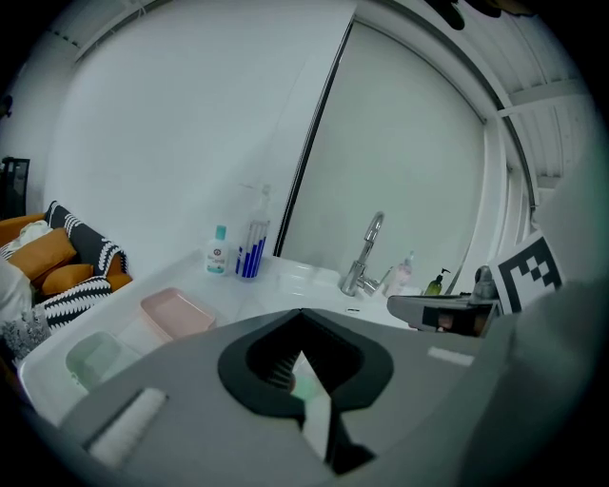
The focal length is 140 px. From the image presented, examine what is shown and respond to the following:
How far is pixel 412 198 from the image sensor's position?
63.4 centimetres

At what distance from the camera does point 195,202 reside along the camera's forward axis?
38.9 centimetres

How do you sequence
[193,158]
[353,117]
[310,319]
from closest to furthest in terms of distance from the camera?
[310,319]
[193,158]
[353,117]

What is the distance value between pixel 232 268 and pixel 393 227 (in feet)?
2.385

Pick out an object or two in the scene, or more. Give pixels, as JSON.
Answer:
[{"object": "green soap", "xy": [307, 385]}]

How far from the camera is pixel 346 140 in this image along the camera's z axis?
0.543 metres

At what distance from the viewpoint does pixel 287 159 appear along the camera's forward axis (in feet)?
1.285

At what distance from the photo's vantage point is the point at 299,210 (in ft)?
1.920

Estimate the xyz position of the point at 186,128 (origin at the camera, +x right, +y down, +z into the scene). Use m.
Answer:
(-0.383, -0.375, 0.331)

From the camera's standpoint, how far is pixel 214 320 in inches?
8.08

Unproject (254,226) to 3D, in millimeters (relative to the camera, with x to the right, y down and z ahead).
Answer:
(-107, -31, 321)

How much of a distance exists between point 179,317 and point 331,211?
0.593 m

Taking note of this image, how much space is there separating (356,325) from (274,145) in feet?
1.525

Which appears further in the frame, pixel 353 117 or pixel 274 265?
pixel 353 117

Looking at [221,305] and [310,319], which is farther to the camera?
[221,305]

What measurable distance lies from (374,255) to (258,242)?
58.1 centimetres

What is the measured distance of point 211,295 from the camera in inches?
10.28

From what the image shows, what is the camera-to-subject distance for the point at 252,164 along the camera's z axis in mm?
384
